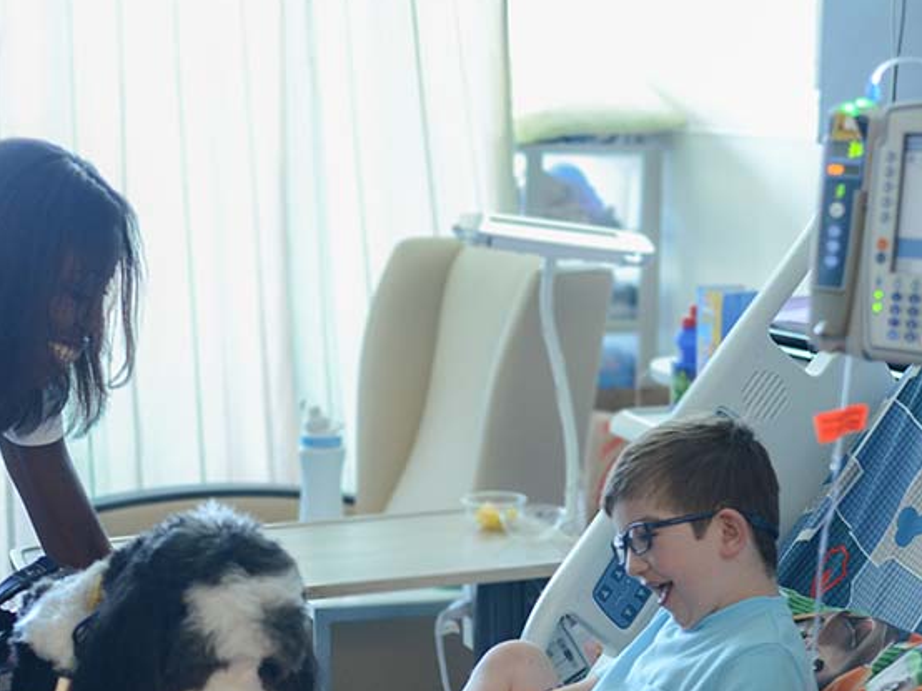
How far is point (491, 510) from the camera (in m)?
2.85
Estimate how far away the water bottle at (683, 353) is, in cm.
343.4
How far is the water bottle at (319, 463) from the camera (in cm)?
310.4
